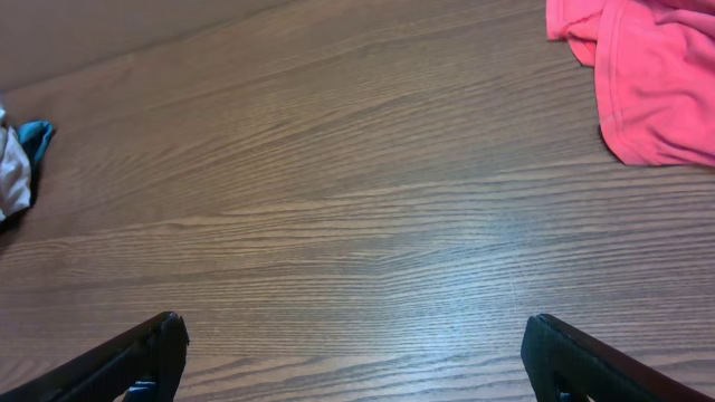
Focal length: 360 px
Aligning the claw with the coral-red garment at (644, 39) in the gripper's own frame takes 28 centimeters right and 7 centimeters up.
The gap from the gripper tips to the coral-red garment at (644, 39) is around 42 centimeters.
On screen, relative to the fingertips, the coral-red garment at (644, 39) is higher.
